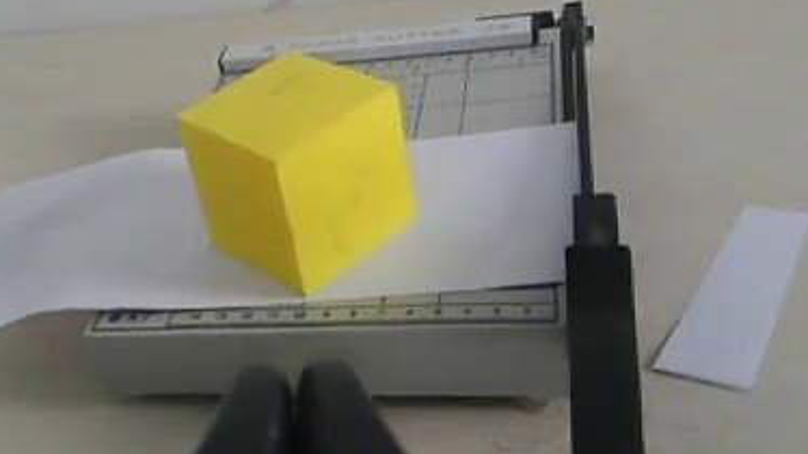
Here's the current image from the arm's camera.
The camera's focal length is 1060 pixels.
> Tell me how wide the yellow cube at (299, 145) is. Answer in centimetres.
8.8 centimetres or so.
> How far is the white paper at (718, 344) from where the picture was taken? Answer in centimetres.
38.4 centimetres from the camera.
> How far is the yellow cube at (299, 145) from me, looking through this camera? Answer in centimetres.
36.9 centimetres.
